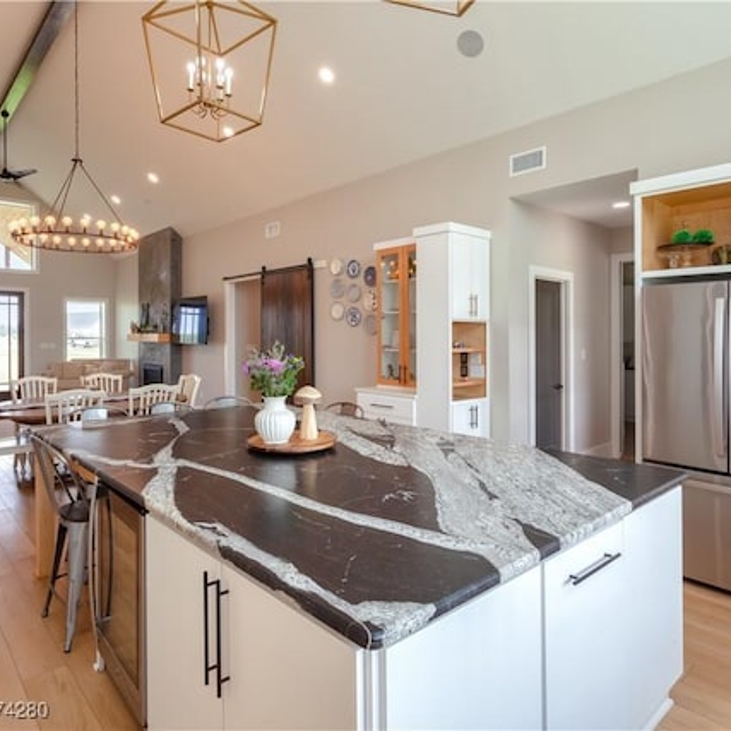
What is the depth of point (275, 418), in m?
2.27
